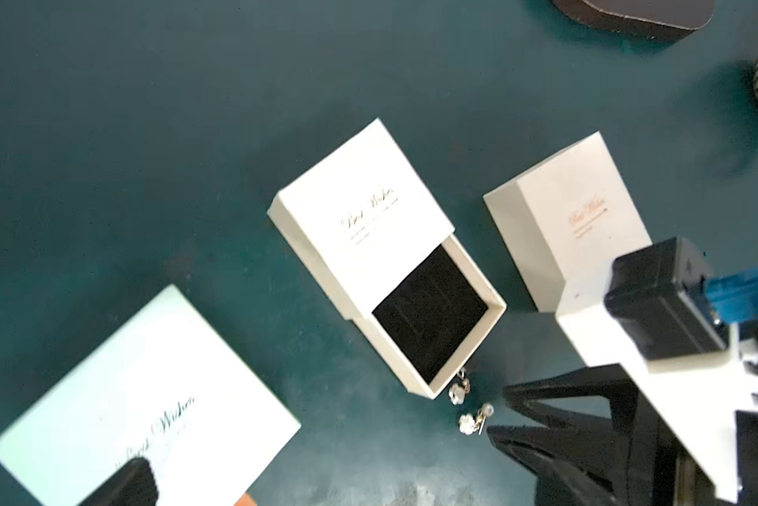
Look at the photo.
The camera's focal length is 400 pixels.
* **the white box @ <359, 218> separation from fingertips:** 15 cm
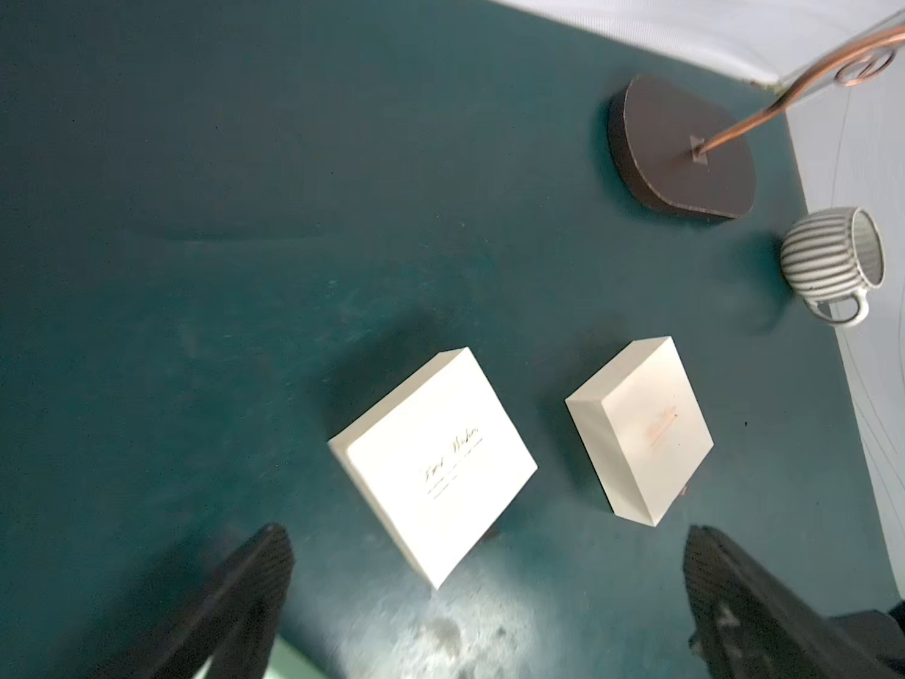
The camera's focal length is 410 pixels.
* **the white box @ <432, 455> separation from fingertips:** 11 cm
